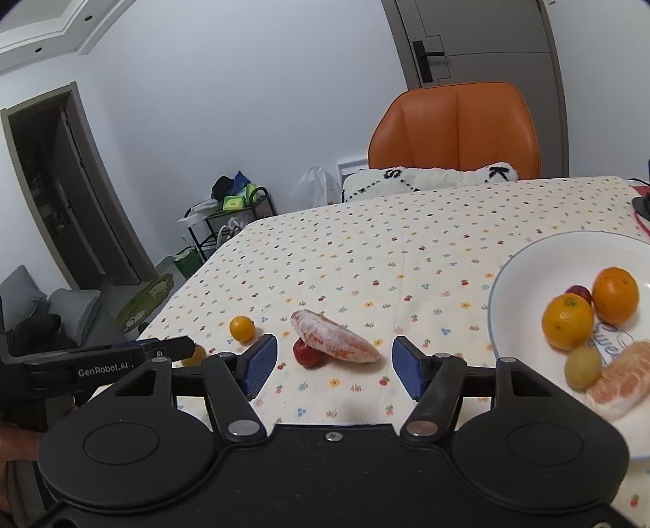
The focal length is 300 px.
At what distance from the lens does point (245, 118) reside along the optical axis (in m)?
1.672

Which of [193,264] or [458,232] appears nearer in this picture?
[458,232]

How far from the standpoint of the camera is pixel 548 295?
0.197m

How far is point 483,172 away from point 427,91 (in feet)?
1.039

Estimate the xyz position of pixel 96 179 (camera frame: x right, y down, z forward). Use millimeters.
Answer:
(-2099, -783, 1981)

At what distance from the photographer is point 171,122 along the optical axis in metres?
1.777

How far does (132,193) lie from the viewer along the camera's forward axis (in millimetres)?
2224

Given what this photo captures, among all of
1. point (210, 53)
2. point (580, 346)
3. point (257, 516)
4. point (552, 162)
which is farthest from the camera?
point (210, 53)

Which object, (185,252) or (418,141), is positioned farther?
(185,252)

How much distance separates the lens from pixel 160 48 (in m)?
1.439

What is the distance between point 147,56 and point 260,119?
3.675 ft

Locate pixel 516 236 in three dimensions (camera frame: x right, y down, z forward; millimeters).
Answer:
(199, -35, 289)

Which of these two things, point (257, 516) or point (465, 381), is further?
point (465, 381)

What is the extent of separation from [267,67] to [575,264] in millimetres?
1814

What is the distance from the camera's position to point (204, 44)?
1.408 m

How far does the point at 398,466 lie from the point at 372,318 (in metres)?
0.216

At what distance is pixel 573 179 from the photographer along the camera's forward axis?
0.369 metres

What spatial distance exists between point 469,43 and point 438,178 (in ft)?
3.688

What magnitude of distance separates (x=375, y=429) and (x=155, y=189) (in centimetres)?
266.7

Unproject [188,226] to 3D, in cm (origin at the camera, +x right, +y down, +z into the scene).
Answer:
(-102.0, -29.1, 193.4)

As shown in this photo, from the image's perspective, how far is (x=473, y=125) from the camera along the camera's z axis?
642 mm

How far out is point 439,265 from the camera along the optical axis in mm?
295

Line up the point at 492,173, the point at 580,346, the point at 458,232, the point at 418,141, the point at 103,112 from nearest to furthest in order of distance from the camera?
the point at 580,346 → the point at 458,232 → the point at 492,173 → the point at 418,141 → the point at 103,112
